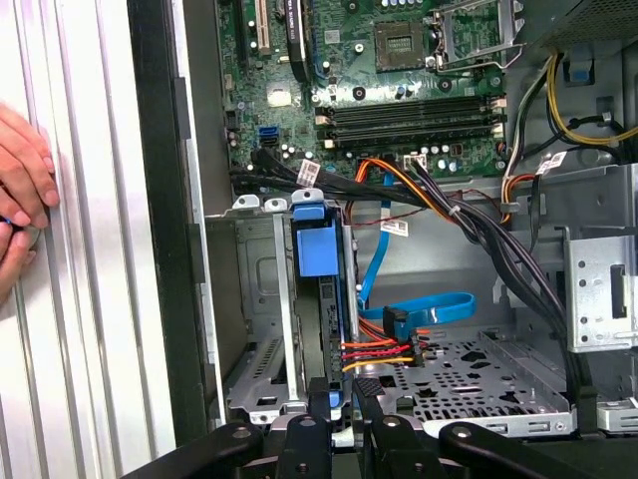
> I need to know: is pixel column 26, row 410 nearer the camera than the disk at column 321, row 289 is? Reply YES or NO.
NO
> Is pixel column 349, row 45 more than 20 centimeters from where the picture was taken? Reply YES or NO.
YES
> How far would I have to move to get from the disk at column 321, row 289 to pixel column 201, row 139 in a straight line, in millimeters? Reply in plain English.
Straight-line distance, the disk at column 321, row 289 to pixel column 201, row 139: 139 millimeters.
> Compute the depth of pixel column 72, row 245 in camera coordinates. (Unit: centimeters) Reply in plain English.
Pixel column 72, row 245 has a depth from the camera of 39 centimeters.
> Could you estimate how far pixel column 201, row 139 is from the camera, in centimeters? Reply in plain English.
In camera coordinates, pixel column 201, row 139 has a depth of 27 centimeters.
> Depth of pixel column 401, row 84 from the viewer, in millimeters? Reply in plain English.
From the lens, pixel column 401, row 84 is about 346 millimeters away.
